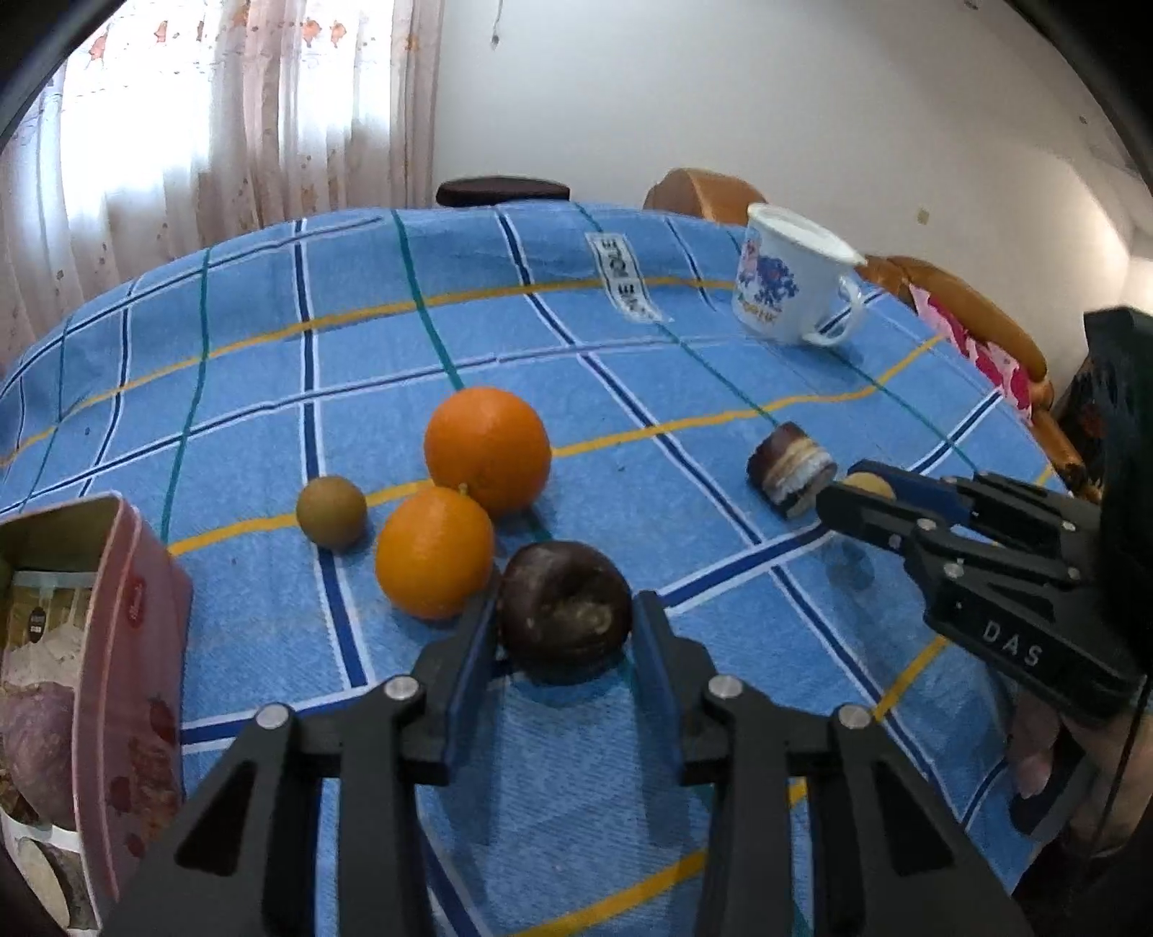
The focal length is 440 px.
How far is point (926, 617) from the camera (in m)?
0.094
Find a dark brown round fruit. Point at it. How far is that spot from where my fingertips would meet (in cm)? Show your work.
Where the fingertips would meet: pixel (563, 608), depth ≈ 13.1 cm
Dark brown round fruit: pixel (562, 603), depth ≈ 11.2 cm
Forward = object depth - fingertip depth = 11.2 - 13.1 = -1.9 cm
Right of the fingertips ≈ 0.0 cm
Down from the fingertips ≈ -0.6 cm
Straight-line distance = √(forward² + right² + down²) = √((-1.9)² + 0.0² + (-0.6)²) = 2.0 cm
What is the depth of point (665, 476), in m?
0.185
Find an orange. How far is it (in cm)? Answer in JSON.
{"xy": [438, 541], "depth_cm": 11.7}
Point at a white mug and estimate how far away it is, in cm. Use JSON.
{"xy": [794, 274], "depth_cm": 26.6}
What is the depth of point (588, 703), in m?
0.120
